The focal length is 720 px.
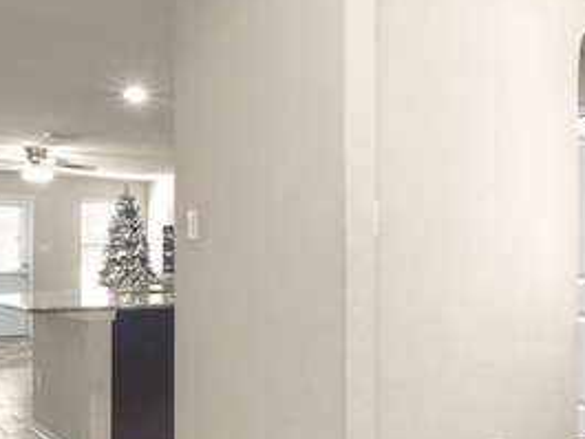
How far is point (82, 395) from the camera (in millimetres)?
4072

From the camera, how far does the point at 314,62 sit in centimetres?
215

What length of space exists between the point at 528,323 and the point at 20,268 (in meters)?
9.05

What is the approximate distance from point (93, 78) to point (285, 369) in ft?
11.8

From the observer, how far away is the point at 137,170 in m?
10.7

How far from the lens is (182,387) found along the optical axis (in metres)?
2.85

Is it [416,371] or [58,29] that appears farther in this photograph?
[58,29]

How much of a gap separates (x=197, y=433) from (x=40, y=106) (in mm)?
4245

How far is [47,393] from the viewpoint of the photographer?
466cm

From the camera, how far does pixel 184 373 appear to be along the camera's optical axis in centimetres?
283

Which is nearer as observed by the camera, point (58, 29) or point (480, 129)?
point (480, 129)

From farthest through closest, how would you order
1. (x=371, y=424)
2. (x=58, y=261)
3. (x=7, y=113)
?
(x=58, y=261) > (x=7, y=113) > (x=371, y=424)

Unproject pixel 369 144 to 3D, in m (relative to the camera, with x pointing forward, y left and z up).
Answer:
(2.08, -0.23, 0.21)

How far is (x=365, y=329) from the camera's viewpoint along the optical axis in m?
2.05

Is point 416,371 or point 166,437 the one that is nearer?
point 416,371

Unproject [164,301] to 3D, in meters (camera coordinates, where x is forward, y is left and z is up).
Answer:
(4.66, 0.80, -0.53)

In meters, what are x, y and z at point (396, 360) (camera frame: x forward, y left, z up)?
(2.49, -0.37, -0.50)

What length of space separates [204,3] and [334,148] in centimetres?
106

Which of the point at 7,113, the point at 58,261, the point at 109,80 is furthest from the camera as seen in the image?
the point at 58,261

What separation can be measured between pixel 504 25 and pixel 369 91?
1116 millimetres

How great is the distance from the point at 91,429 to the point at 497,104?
9.00ft

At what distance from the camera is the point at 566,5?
3.21 metres

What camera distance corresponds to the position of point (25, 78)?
5277 mm
